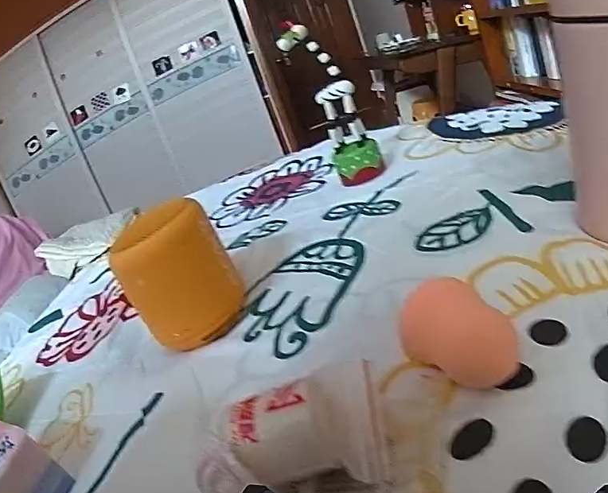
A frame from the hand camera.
**Distance of the sponge at x=454, y=339 from the lens? Tell me briefly.**
I'd estimate 18.0cm.

**Distance of the speaker at x=177, y=277 from the lens? Tell me briefly.**
I'd estimate 28.7cm.

**Distance of the bagged shower cap at x=307, y=427 from the lens? Tell me briefly.**
I'd estimate 16.4cm.

**Distance of the spot at pixel x=452, y=395 from the lens? Tell me briefly.**
I'd estimate 18.7cm.

